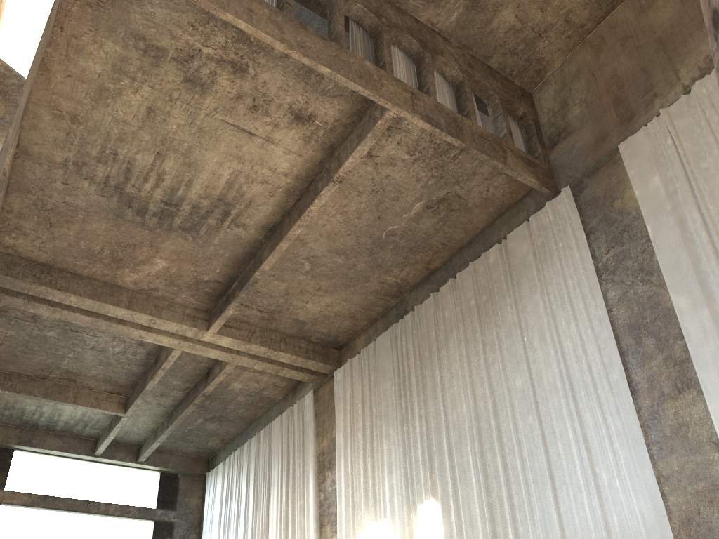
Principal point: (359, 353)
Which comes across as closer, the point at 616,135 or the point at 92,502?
the point at 616,135

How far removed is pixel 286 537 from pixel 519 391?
8.30m

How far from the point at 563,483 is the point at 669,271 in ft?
10.9

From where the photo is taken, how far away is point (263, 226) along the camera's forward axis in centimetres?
1205

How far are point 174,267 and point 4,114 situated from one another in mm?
7748

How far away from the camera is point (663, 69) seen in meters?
9.63

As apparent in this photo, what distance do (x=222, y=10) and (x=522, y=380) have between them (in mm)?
7001

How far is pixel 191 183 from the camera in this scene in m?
11.0

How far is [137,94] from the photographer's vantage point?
370 inches

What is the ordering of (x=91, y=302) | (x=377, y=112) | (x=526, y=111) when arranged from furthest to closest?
(x=91, y=302) → (x=526, y=111) → (x=377, y=112)

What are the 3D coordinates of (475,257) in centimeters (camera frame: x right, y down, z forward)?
(234, -191, 1242)

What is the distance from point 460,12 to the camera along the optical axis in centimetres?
1076

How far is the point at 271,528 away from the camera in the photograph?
16731 mm

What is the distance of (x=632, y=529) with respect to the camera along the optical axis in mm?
7970

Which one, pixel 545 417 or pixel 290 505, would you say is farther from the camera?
pixel 290 505

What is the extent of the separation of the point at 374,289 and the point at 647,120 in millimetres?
6416

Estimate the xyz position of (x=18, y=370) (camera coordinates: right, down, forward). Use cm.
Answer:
(-916, 48, 1658)

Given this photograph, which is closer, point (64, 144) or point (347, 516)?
point (64, 144)

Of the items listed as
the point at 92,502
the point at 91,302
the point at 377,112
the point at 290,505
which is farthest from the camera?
the point at 92,502

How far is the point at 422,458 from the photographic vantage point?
39.2ft

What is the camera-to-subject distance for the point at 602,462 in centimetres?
858

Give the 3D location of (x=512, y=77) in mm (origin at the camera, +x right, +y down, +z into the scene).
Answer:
(2950, -5322, 11920)

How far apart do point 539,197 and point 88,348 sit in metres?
11.5
